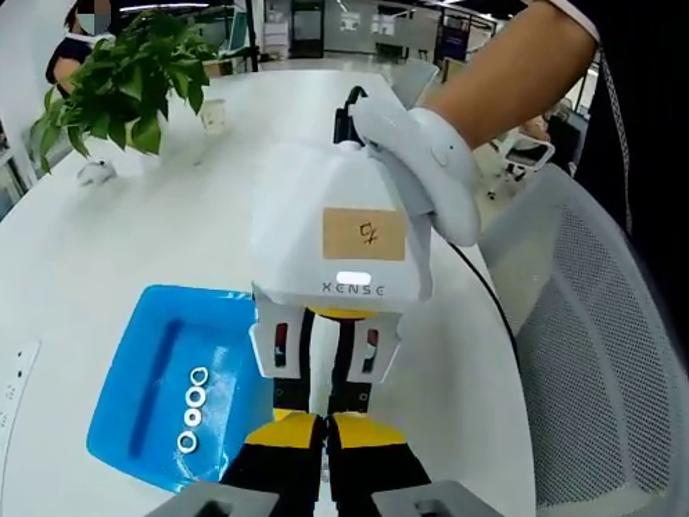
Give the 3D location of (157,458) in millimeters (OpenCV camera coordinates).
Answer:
(-152, 161, 161)

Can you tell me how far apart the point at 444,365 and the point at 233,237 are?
28.9 cm

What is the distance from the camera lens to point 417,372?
0.817 ft

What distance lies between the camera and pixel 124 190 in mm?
442

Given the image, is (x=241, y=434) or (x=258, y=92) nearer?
(x=241, y=434)

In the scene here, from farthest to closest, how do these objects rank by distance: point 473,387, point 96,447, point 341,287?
point 473,387 > point 96,447 > point 341,287

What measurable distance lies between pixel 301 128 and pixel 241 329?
1.771 feet

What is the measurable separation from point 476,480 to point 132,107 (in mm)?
668

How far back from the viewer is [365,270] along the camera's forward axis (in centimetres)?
8.8

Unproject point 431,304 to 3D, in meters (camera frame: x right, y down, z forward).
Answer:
(0.095, 0.048, 0.305)

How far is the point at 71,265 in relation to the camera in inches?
11.81

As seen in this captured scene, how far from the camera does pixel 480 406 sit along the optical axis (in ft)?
0.737

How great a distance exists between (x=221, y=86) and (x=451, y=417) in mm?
1422

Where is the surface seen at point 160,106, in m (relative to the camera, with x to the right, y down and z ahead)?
(-0.305, -0.270, 0.378)

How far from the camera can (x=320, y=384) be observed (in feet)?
0.767

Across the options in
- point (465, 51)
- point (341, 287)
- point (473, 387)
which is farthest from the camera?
point (465, 51)

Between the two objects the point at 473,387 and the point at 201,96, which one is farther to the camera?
the point at 201,96

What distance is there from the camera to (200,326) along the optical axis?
0.844 ft

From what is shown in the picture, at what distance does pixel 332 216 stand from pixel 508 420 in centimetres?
26.0

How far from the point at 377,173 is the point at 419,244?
0.026m

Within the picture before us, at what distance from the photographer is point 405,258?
90mm

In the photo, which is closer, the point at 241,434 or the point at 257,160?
the point at 241,434

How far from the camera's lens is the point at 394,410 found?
0.221 m
